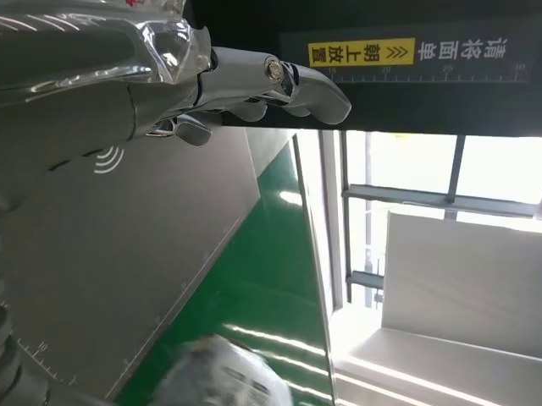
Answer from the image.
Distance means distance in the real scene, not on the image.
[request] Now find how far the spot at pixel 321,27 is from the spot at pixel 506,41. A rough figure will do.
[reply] About 15 centimeters.
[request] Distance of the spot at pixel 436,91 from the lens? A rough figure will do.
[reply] It's roughly 33 centimeters from the lens.
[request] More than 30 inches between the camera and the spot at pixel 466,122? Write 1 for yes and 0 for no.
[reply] 0
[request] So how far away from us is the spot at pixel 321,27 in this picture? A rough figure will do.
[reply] 33 centimeters, roughly.
